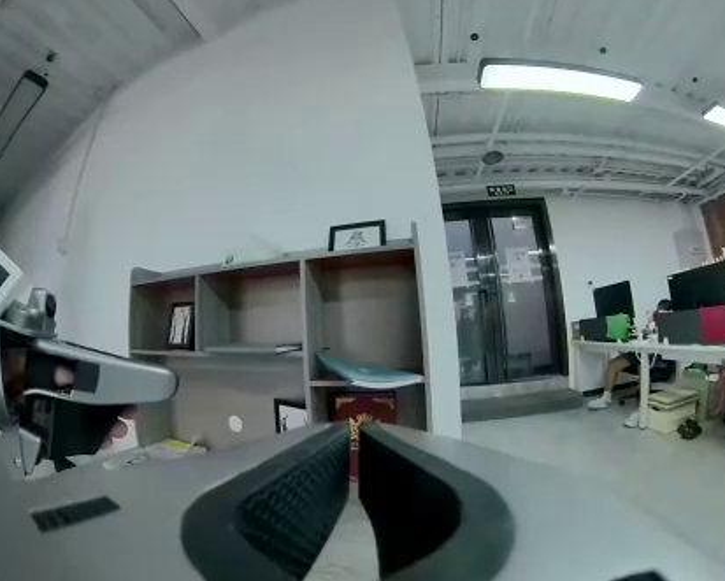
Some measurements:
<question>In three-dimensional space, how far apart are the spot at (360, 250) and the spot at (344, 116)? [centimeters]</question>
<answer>52.9 cm</answer>
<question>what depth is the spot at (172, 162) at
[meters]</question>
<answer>0.913 m</answer>
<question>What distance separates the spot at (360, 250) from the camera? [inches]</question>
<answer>22.2 in</answer>
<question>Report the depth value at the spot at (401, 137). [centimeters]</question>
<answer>73.1 cm</answer>
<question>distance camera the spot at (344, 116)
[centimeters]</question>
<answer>77.8 cm</answer>
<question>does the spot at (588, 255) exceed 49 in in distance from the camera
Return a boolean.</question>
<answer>true</answer>
